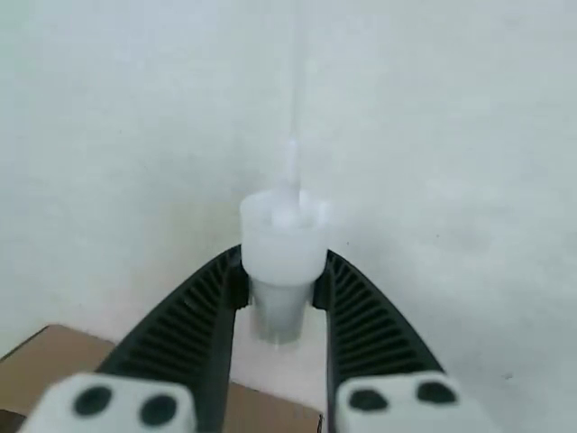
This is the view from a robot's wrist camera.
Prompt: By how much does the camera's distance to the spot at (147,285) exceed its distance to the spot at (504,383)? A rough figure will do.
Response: Close to 3 centimetres.

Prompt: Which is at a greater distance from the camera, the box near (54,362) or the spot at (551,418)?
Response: My answer is the box near (54,362).

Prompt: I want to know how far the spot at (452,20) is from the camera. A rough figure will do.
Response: It's about 14 centimetres away.

